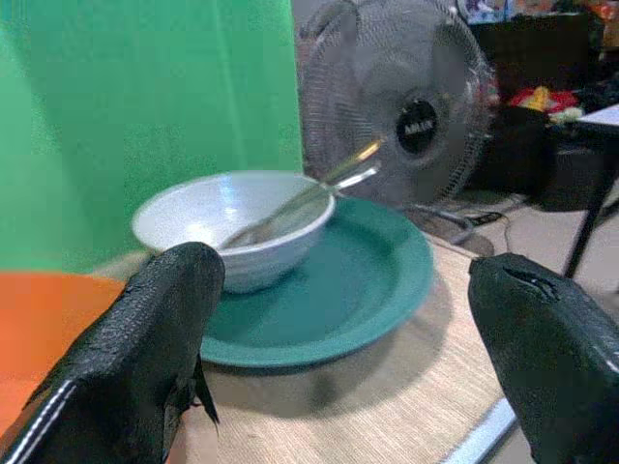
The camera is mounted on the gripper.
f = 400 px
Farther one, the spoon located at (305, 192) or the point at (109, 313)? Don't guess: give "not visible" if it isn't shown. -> spoon located at (305, 192)
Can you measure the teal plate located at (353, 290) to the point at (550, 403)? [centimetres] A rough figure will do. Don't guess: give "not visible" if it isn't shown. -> 23
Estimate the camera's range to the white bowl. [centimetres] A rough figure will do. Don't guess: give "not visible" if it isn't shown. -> 34
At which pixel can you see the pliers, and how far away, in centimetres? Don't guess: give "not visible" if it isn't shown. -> not visible
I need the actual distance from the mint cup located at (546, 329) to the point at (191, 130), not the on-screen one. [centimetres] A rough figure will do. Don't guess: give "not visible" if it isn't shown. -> not visible
